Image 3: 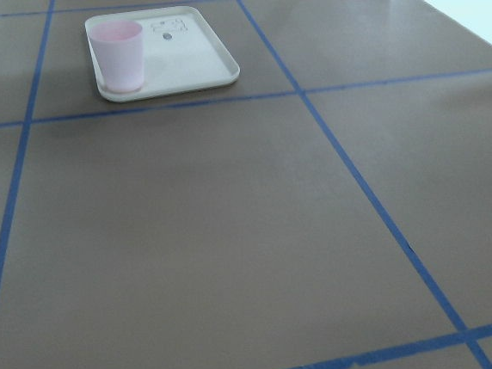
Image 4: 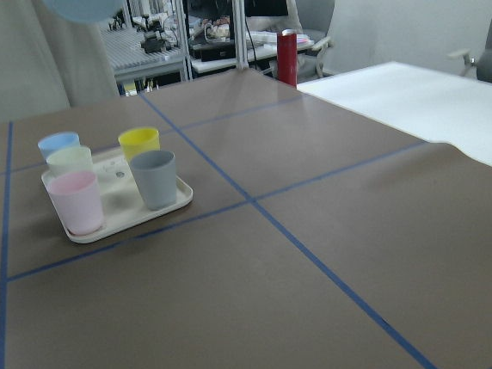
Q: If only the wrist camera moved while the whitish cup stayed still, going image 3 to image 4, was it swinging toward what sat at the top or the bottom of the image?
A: the top
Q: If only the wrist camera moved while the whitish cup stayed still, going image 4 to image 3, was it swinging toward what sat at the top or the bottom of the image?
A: the bottom
